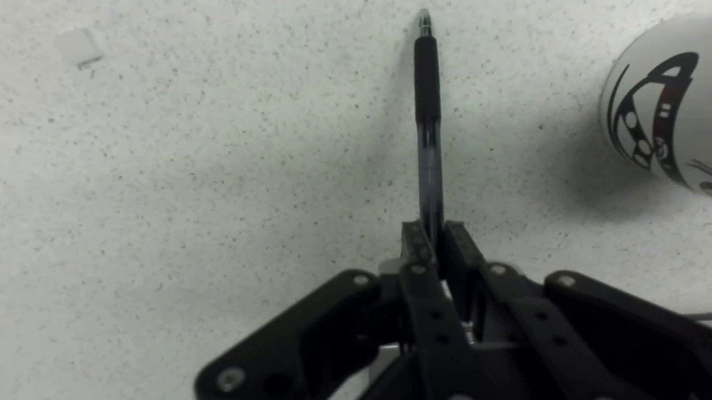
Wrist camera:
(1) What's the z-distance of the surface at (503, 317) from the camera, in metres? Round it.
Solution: 0.11 meters
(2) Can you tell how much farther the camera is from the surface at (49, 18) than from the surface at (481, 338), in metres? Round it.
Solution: 0.07 meters
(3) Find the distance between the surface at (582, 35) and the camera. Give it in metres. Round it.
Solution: 0.21 meters
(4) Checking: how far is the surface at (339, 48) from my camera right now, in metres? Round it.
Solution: 0.21 meters
